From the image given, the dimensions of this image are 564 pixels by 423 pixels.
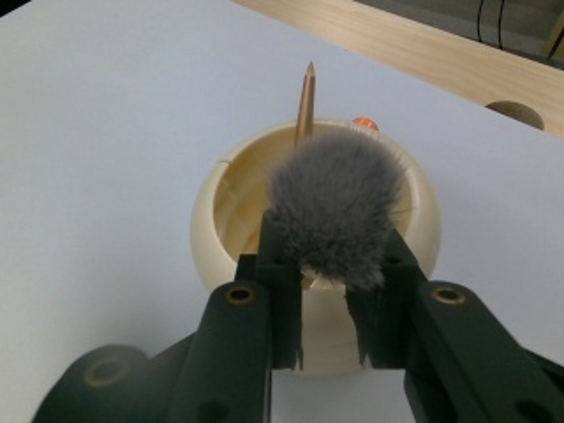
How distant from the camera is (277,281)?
77mm

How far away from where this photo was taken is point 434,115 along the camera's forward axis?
299 mm

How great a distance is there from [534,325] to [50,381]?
0.905 feet

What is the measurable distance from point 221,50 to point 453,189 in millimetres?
256

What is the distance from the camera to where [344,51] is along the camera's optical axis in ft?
1.17

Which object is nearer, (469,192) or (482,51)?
(469,192)

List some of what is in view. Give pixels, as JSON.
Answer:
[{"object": "pointed wooden stick", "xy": [307, 104]}]

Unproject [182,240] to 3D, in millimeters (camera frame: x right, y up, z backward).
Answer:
(-68, -20, -263)

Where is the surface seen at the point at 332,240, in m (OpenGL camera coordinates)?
(0.010, -0.006, -0.078)

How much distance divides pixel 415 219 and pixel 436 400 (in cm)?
8.7

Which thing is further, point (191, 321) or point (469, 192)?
point (469, 192)

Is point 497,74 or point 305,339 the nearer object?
point 305,339

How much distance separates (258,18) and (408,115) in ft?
0.67

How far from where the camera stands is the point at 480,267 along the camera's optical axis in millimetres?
229

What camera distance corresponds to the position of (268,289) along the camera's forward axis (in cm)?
7.6

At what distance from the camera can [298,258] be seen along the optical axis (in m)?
0.08

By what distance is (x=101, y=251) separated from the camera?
26.6 cm

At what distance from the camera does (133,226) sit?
0.27 metres
